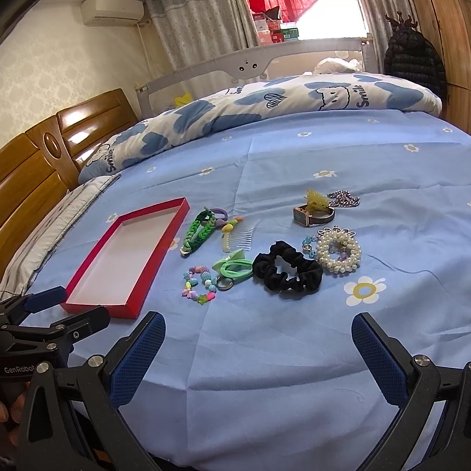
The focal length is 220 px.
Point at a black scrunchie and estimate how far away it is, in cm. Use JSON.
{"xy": [310, 272], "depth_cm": 24.1}
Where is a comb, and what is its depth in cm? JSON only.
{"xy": [239, 237], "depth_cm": 34.6}
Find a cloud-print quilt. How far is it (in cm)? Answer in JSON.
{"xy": [249, 103], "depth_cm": 83.4}
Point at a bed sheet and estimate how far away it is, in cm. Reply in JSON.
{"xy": [257, 378], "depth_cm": 17.6}
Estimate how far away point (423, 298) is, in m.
0.180
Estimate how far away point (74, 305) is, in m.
0.270
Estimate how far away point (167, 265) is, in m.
0.339
